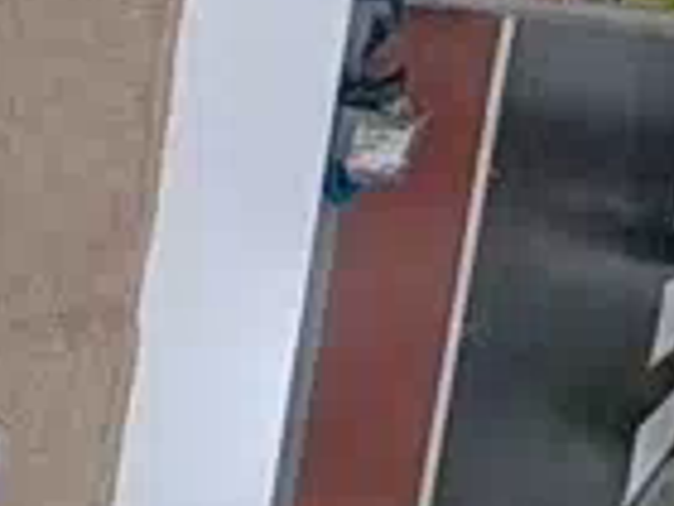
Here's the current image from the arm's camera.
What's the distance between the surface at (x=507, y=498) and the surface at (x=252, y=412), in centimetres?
Around 379.7 centimetres, point to point.
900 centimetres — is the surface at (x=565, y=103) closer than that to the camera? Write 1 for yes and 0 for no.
1
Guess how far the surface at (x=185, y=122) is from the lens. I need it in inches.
Maybe 18.2 inches.
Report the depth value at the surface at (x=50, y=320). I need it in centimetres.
That's 41.7 centimetres.
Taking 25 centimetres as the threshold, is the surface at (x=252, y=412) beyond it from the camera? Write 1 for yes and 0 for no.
1
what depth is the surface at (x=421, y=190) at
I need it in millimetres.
Depth: 2819 millimetres.
